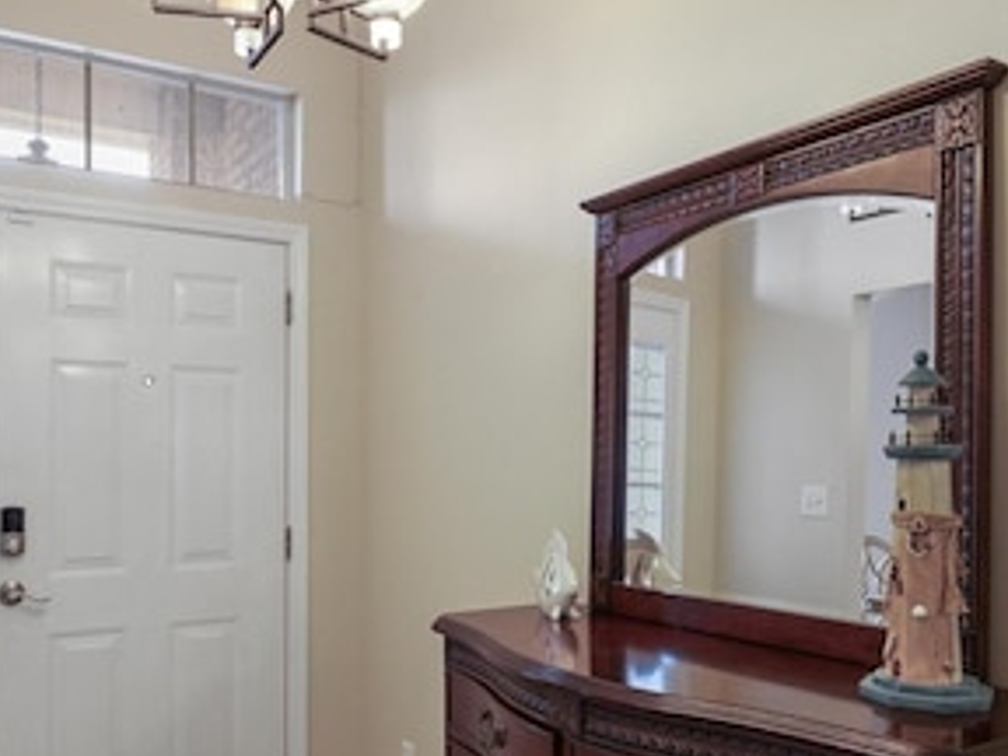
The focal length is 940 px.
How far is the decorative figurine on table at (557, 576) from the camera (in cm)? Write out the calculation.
Edge pixels: (558, 529), (558, 624)
Actual span ≈ 20.8 cm
Apparent span = 624 − 529 = 95 px
Depth = focal length × actual span ÷ apparent span = 940 × 20.8 ÷ 95 = 205.8 cm
